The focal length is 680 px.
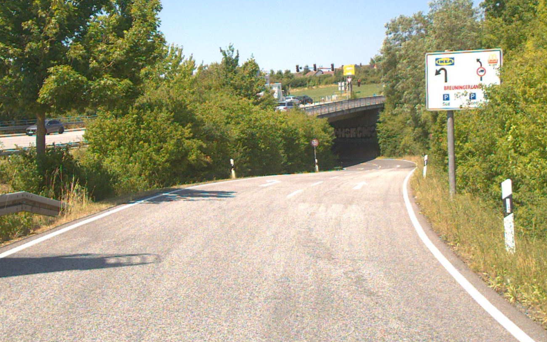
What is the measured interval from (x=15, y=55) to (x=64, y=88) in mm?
1913

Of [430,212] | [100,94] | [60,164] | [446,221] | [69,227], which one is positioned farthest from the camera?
[60,164]

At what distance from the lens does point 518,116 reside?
13.8m

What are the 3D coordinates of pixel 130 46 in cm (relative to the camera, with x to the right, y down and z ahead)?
(-344, -285, 1610)

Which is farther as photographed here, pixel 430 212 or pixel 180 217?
pixel 430 212

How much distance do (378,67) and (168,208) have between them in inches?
1632

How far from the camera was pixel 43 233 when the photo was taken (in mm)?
10204

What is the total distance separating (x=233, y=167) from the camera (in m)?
30.3

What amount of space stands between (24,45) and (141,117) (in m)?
9.15

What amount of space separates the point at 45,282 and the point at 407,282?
3.84 meters

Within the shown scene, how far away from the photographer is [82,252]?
8.76m

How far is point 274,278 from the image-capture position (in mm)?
7617

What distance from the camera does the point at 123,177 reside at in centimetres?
2197

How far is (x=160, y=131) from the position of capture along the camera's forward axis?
25.2 m

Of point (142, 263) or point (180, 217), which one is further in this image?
point (180, 217)

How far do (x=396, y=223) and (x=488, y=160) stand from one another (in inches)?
142

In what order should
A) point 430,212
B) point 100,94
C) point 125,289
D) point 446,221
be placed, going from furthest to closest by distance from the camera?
point 100,94 → point 430,212 → point 446,221 → point 125,289

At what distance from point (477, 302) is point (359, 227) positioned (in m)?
5.61

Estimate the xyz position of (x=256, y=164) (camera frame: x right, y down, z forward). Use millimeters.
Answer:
(-964, -340, 37331)

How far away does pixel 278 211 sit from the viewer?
14400mm

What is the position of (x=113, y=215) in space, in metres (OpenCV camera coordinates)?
(-3.01, 0.80, 12.75)

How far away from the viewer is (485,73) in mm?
18209

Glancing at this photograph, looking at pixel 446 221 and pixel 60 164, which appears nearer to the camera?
pixel 446 221
